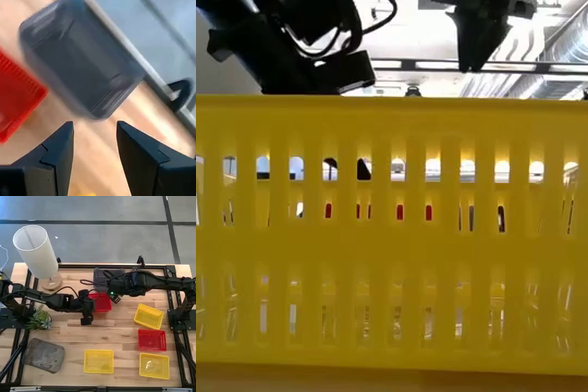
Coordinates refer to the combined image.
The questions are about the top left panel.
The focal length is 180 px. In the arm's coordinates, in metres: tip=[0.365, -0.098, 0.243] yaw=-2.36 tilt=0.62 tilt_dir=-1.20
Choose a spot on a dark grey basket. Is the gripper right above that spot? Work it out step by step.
Dark grey basket: pixel (77, 60)
Spot straight below the gripper: (50, 132)
Offset right in the image ≈ 0.055 m
Offset up in the image ≈ 0.158 m
Image right, in the arm's axes = (cos(yaw), sin(yaw)) = (cos(-2.36), sin(-2.36)) = (-0.710, -0.704)
Image up, in the arm's axes = (-sin(yaw), cos(yaw)) = (0.704, -0.710)
Move = offset right * image right + offset up * image up = 0.055 * (-0.710, -0.704) + 0.158 * (0.704, -0.710) = (0.072, -0.151) m
New position = tip + move = (0.365, -0.098) + (0.072, -0.151) = (0.437, -0.249) m
Distance to move = sqrt(0.072^2 + (-0.151)^2) = 0.167 m
Lined up (within 0.02 m)? 0.167 >= 0.02, so no
